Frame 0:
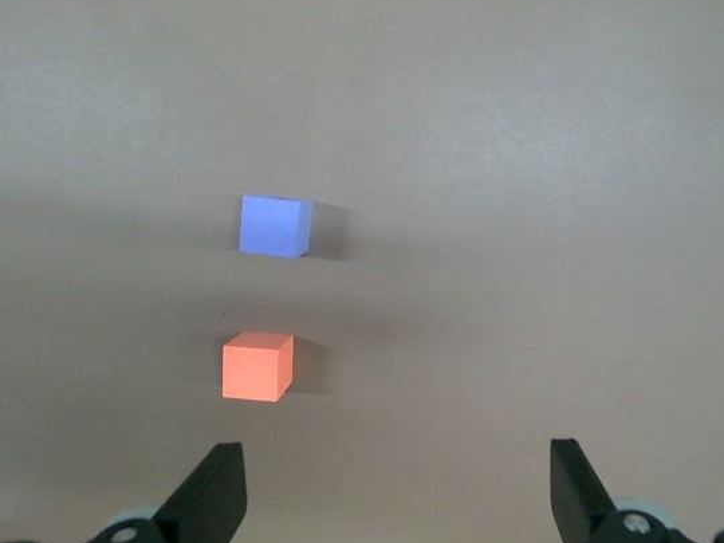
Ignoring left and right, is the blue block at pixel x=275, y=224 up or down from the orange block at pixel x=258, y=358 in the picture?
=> up
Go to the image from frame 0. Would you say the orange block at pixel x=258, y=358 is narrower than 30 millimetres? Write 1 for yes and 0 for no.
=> 0
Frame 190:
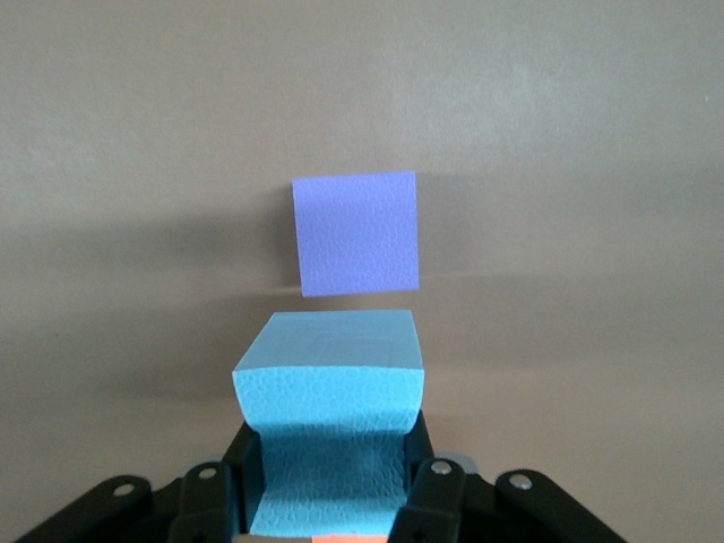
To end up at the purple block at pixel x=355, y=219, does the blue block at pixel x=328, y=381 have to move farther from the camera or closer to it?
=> farther
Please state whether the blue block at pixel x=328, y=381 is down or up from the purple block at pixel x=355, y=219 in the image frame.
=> down
